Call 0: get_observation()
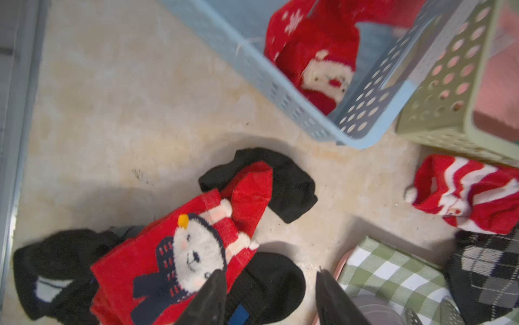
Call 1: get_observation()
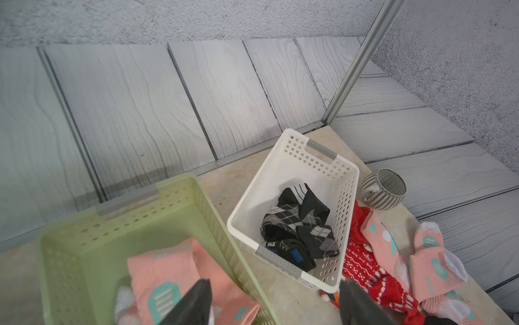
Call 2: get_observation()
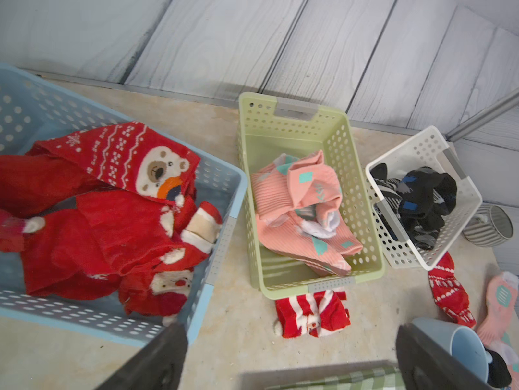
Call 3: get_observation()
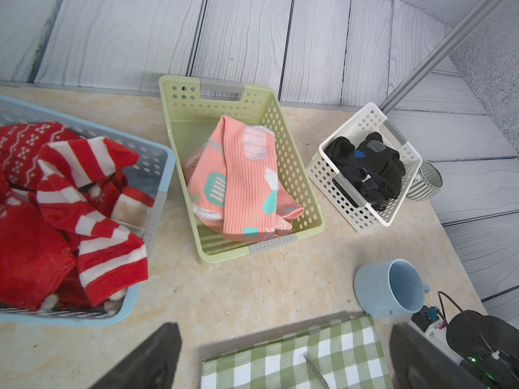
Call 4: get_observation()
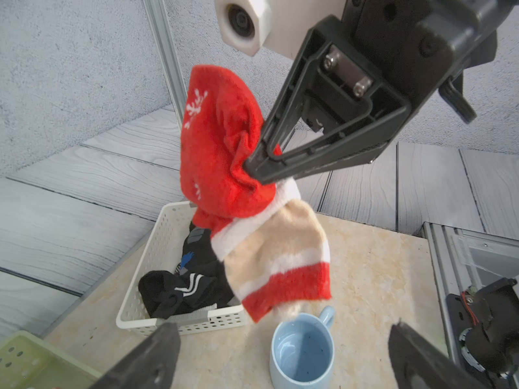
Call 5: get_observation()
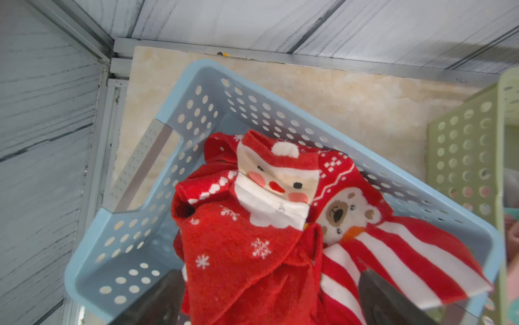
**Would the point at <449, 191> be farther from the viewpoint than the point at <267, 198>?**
Yes.

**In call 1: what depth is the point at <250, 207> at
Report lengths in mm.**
The camera is 417 millimetres from the point at <250, 207>.

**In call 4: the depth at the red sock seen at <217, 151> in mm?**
Maybe 116 millimetres.

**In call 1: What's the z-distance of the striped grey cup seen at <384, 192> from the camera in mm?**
Roughly 445 millimetres from the viewpoint.

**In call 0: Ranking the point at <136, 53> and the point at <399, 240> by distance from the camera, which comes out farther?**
I think the point at <399, 240>.

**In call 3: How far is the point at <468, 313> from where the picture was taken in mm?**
Looks like 263 millimetres.

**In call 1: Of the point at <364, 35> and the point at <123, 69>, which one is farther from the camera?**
The point at <364, 35>.

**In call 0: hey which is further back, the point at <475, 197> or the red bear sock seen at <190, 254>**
Farther: the point at <475, 197>

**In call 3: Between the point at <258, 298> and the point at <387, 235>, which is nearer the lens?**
The point at <258, 298> is closer.

